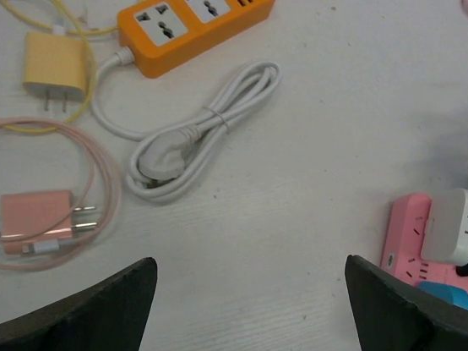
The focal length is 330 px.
lateral offset of the orange power strip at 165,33 from the gripper fingers? -> left 3.2 inches
Is the white plug at 453,224 leftward or rightward of the gripper? -> right
how far ahead along the gripper direction is the orange power strip -> 8.6 inches
Going 9 inches along the direction the fingers point: short of the white plug at 453,224 still? Yes or no? -> no
